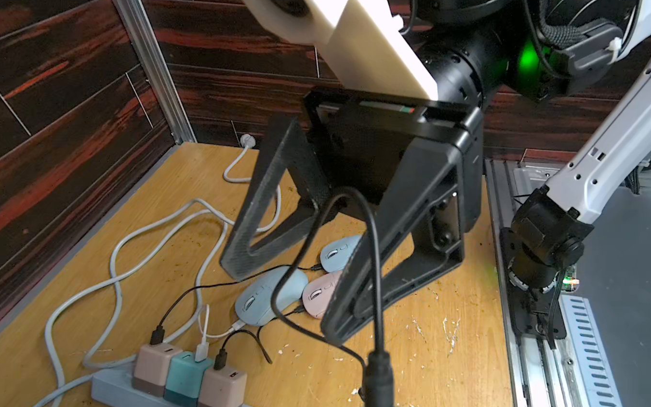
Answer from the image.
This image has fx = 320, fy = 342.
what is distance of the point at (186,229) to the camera 614 mm
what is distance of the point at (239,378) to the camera 341 mm
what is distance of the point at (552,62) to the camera 179 mm
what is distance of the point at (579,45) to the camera 174 mm
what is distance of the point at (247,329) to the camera 460 mm
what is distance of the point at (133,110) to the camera 741 mm
